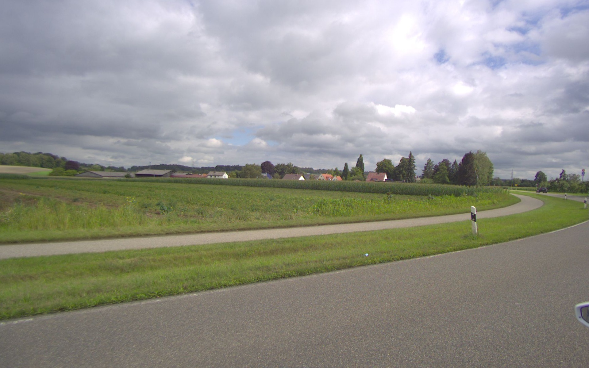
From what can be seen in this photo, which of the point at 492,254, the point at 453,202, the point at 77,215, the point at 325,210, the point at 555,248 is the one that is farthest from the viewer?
the point at 453,202

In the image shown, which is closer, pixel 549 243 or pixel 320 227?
pixel 549 243

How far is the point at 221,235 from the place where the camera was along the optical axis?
939cm

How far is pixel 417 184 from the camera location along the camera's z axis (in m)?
63.0

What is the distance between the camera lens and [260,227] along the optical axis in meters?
11.4

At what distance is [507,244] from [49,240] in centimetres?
1276

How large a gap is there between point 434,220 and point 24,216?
53.9ft

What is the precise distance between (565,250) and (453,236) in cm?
260

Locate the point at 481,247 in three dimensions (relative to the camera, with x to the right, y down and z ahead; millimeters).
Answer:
(4827, 1551, 7886)

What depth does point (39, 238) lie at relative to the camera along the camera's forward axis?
8569 millimetres

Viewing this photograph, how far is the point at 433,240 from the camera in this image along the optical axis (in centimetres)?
876

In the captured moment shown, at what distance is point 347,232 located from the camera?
10134 millimetres

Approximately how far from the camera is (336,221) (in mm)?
13960

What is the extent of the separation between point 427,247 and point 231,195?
26714 mm

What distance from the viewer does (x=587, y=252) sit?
295 inches

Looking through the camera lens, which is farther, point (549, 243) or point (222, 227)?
point (222, 227)

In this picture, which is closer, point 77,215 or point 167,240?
point 167,240

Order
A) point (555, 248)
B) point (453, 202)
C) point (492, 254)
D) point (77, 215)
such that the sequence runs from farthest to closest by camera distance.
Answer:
point (453, 202)
point (77, 215)
point (555, 248)
point (492, 254)

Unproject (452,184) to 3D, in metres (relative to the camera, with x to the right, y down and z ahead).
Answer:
(30.63, -0.36, 59.20)

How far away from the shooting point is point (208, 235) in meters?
9.28

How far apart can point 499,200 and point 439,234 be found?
2716 centimetres

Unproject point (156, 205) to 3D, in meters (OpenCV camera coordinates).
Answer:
(-9.92, 1.31, 21.30)

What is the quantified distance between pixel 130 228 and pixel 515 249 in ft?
37.4
